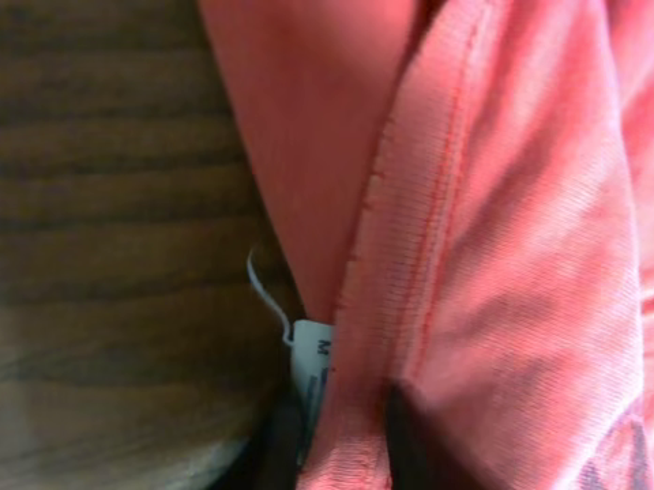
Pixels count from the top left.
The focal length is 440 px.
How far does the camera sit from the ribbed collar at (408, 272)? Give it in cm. 9.1
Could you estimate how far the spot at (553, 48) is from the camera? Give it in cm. 9.6
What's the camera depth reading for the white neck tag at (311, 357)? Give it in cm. 9.2
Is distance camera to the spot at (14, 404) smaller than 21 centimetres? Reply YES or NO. YES
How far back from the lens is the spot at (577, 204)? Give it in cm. 9.9
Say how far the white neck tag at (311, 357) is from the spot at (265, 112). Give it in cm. 5.1
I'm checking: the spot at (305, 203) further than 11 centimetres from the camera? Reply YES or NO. NO
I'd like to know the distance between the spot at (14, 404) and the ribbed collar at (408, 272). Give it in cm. 8.2
